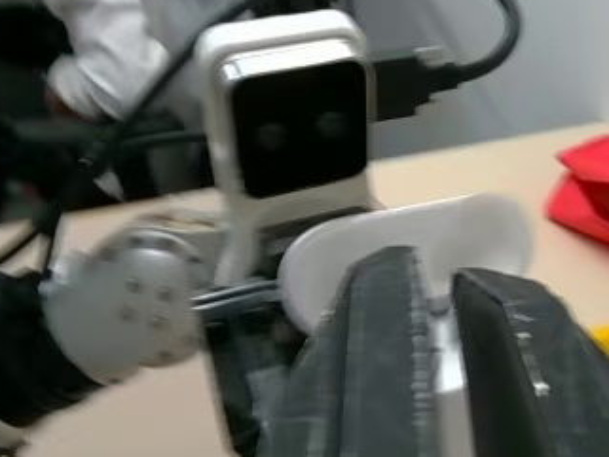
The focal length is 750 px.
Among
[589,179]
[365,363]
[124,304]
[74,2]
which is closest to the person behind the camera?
[365,363]

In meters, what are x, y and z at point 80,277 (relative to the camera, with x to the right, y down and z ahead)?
(-0.087, 0.019, 0.304)

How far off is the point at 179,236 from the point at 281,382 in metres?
0.119

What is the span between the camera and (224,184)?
232 mm

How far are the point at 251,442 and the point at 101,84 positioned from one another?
0.969 metres

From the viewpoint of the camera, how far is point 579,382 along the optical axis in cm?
6.7

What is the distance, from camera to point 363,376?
6.7 cm

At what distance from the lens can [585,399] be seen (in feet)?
0.213

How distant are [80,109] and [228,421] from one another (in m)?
0.994

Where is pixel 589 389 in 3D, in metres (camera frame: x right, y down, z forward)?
(0.026, 0.015, 0.066)

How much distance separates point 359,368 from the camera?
0.067m

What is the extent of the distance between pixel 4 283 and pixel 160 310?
72 mm

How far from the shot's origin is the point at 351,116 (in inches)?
8.80

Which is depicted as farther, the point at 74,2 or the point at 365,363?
the point at 74,2

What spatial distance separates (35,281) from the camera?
1.041 ft

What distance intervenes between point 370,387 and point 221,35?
0.169 meters

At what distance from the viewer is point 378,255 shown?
3.52 inches

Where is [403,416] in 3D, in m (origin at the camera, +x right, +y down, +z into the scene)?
(0.008, 0.016, 0.062)

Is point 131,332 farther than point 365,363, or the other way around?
point 131,332

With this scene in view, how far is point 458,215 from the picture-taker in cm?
13.8

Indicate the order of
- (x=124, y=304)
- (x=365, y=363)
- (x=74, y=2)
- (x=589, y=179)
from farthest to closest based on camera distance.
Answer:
(x=74, y=2) → (x=589, y=179) → (x=124, y=304) → (x=365, y=363)

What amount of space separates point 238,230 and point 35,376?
0.133 meters
